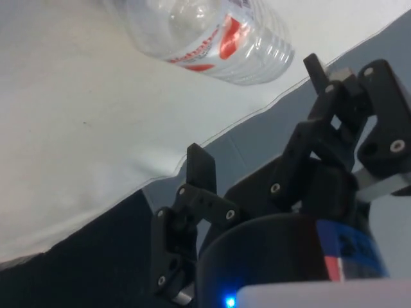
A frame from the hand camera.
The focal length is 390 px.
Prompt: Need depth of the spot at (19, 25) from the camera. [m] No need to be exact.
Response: Roughly 0.23 m.

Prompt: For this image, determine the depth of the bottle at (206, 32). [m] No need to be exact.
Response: Roughly 0.22 m.

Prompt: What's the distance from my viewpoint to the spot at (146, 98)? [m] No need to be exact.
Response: Roughly 0.41 m.

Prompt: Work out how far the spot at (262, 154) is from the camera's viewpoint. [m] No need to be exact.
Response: Roughly 1.16 m.

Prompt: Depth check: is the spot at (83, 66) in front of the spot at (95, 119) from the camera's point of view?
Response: Yes.

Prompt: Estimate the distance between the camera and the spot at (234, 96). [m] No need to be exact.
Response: Roughly 0.54 m.

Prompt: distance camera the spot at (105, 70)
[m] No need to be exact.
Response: Roughly 0.32 m.

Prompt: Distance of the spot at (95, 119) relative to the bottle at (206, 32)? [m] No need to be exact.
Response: Roughly 0.21 m.

